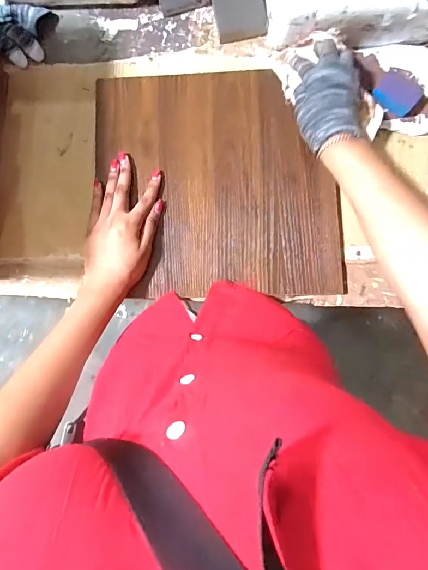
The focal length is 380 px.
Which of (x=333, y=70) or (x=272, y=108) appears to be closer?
(x=333, y=70)

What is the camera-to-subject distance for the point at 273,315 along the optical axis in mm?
473

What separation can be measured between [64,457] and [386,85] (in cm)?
55.5

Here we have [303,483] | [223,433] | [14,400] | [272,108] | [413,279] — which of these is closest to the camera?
[303,483]

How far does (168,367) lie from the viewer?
14.74 inches

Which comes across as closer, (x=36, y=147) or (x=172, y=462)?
(x=172, y=462)

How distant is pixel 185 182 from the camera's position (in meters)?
0.511

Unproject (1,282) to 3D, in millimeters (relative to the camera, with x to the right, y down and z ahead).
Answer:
(-314, -8, 541)

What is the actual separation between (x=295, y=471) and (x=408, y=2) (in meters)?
0.523

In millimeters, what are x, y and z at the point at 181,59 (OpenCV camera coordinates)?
(-50, -342, 522)

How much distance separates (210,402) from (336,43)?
455 mm

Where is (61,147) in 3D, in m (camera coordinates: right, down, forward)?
(-0.228, -0.206, 0.522)

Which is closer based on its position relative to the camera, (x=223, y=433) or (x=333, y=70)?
(x=223, y=433)

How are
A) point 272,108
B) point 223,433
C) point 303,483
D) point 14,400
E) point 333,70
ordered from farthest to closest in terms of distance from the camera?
point 272,108
point 333,70
point 14,400
point 223,433
point 303,483

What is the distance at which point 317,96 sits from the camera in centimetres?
44.0

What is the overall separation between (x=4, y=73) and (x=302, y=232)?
511 millimetres

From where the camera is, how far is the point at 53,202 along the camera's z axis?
522 millimetres

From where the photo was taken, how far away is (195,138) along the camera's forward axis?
0.511m

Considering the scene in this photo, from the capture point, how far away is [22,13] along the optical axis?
19.50 inches

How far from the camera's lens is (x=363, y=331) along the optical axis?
3.912 ft

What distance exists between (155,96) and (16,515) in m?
0.492

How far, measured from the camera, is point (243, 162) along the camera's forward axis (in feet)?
1.670

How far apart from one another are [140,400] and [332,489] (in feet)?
0.625
